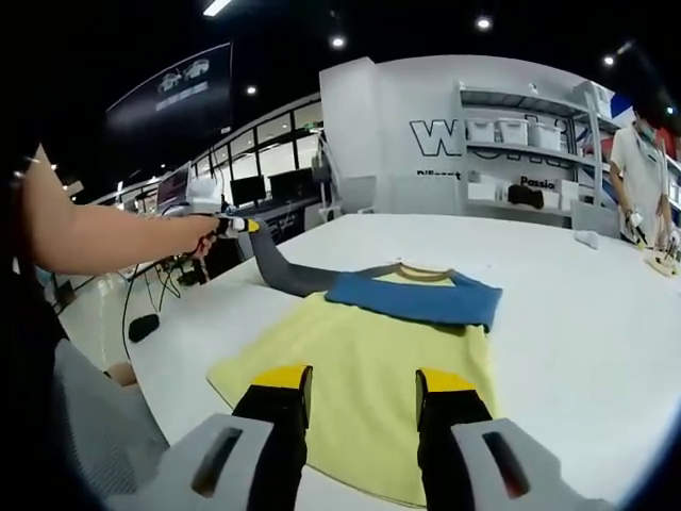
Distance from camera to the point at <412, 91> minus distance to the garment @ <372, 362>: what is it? 1.758 m
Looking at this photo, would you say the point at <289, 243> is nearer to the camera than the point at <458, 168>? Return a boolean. True
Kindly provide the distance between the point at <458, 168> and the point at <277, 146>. 3.223 m
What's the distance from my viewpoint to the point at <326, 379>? 0.242 m
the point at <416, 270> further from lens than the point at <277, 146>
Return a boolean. False
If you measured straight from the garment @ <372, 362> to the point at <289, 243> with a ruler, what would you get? 0.646 m
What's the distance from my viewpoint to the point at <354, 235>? 0.804 m
